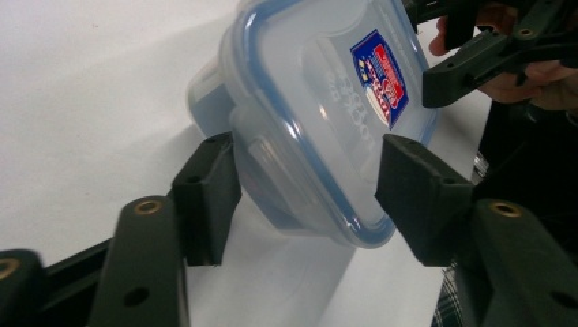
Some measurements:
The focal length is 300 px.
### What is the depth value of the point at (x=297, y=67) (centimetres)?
It's about 9.9 centimetres away.

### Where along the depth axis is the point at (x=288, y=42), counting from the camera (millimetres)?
About 99 millimetres from the camera.

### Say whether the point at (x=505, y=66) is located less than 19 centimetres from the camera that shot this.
yes

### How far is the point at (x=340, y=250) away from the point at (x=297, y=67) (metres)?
Just about 0.095 metres.

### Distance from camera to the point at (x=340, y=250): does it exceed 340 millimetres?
no

